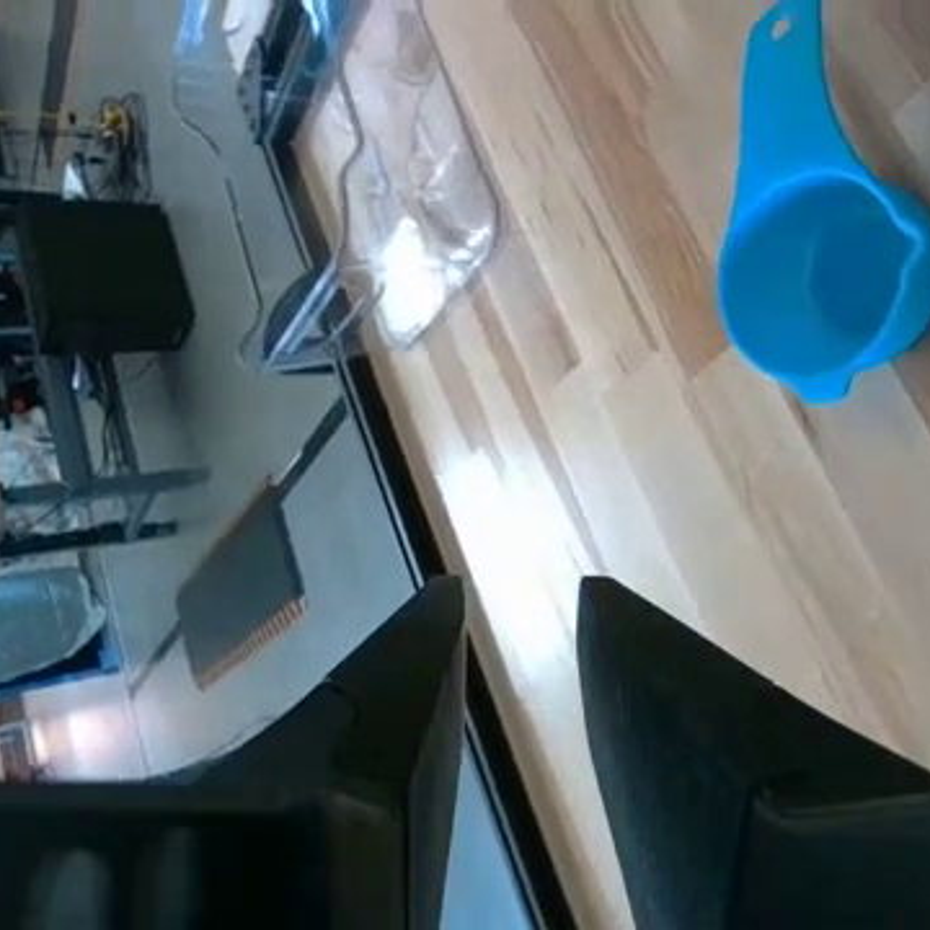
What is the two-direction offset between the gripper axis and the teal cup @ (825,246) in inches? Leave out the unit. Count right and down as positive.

+5, -1

